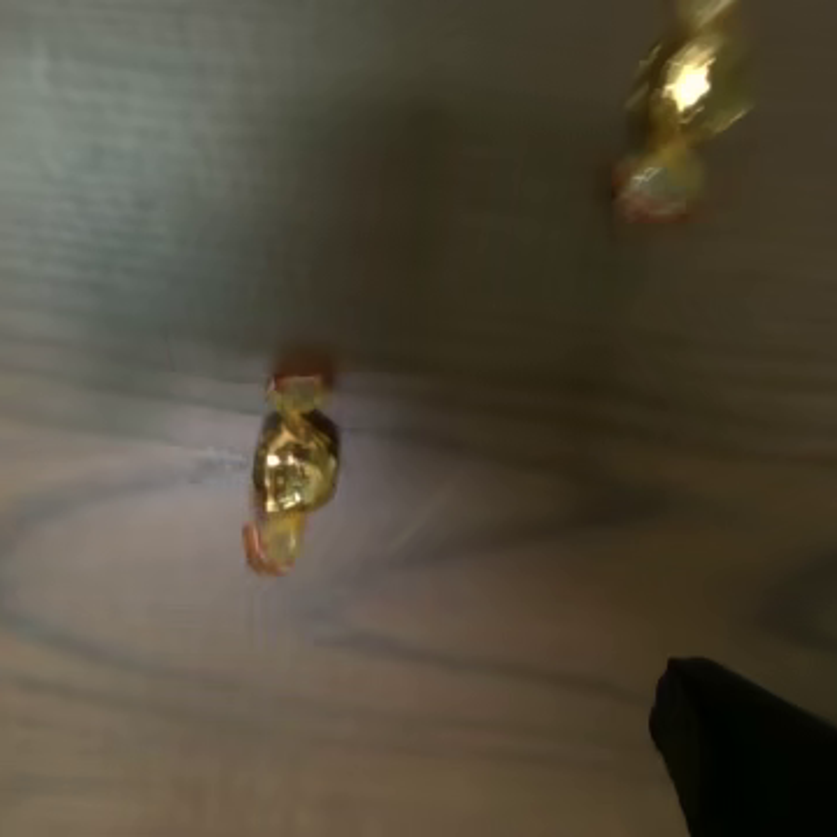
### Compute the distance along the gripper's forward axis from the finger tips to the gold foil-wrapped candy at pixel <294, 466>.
8.7 centimetres.

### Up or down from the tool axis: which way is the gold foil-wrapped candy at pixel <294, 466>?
Down.

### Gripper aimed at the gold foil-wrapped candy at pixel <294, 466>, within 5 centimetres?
Yes.

